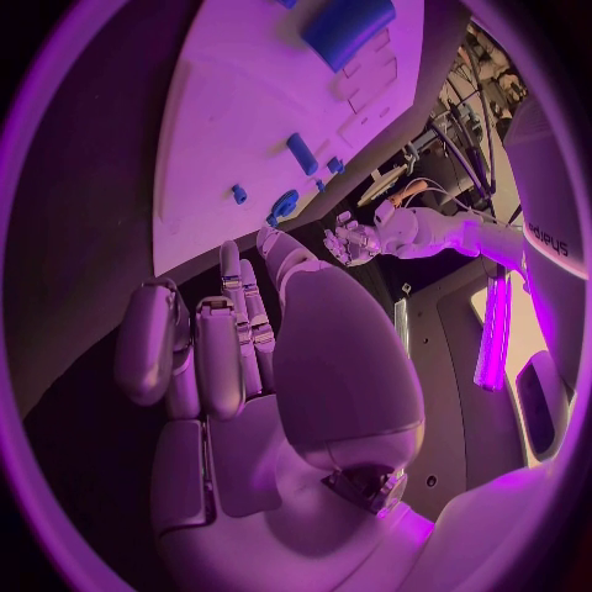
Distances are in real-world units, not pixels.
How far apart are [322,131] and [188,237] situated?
0.203 m

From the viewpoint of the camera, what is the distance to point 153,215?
0.373 feet

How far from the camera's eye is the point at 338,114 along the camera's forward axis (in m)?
0.157

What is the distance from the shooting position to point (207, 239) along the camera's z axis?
0.218 meters

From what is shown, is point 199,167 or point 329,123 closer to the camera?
point 199,167

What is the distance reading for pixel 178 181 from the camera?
102mm

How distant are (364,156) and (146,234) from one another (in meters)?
0.504

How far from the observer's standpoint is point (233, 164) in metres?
0.133

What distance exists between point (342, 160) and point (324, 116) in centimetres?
16.1

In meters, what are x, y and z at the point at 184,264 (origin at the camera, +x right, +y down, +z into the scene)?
(-0.168, -0.038, 0.228)

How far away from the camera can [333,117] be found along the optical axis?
16.0cm

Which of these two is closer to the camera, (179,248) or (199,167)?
(199,167)

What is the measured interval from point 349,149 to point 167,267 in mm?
357

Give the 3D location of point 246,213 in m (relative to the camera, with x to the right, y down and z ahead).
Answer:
(-0.070, -0.101, 0.241)

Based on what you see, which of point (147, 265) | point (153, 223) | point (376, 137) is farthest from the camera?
point (376, 137)

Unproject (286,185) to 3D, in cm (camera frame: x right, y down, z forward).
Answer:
(-0.7, -14.7, 25.5)

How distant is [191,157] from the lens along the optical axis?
9.4 centimetres

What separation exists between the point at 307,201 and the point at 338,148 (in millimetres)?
178

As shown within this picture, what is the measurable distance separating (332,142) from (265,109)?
0.507ft

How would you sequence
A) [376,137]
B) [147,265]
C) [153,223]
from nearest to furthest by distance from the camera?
[153,223], [147,265], [376,137]

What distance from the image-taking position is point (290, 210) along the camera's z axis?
311 millimetres

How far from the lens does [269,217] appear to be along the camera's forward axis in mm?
317

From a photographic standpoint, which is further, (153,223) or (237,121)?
(153,223)
